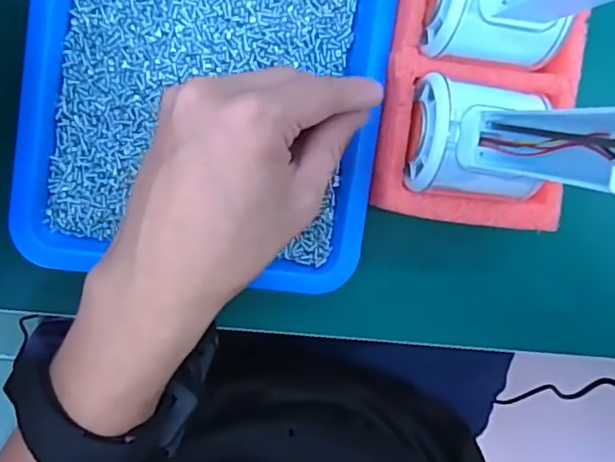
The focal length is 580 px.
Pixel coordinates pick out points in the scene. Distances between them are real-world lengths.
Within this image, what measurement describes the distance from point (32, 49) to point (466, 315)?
0.27 metres

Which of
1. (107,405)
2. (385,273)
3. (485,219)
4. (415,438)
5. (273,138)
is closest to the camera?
(273,138)

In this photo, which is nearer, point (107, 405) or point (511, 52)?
point (107, 405)

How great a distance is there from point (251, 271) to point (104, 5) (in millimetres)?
160

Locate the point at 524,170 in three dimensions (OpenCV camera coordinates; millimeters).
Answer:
(93, -27, 258)

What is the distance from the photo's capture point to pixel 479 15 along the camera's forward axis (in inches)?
9.84

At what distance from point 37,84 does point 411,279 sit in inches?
8.86

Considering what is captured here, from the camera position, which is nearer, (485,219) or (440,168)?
(440,168)

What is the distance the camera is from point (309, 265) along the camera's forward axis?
0.31 m

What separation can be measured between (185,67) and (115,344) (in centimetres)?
14.2

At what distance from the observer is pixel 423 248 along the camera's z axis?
1.104 feet

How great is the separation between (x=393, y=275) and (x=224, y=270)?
0.499ft

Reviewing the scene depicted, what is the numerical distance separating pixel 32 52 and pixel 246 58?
0.10 m

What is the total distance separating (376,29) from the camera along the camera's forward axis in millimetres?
286

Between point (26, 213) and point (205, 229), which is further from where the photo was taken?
point (26, 213)

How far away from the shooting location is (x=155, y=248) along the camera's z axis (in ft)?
0.69

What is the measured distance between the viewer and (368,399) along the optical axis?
41.3 cm

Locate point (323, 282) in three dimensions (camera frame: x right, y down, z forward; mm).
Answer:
(7, 25, 300)

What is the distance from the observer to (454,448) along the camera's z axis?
0.44 metres

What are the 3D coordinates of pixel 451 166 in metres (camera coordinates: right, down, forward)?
(0.064, -0.029, 0.263)

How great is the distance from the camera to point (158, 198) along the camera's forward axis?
0.21 m

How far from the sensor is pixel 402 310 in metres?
0.34

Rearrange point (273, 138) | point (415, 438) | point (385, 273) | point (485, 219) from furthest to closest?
point (415, 438)
point (385, 273)
point (485, 219)
point (273, 138)
